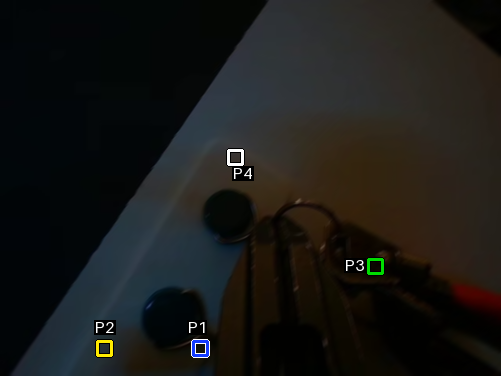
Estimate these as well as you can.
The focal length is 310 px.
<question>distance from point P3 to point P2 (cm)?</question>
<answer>9.6</answer>
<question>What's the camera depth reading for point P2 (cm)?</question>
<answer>10.5</answer>
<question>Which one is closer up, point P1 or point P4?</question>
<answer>point P1</answer>
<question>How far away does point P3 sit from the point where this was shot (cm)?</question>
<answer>10.7</answer>
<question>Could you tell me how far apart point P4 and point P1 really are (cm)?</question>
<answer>7.5</answer>
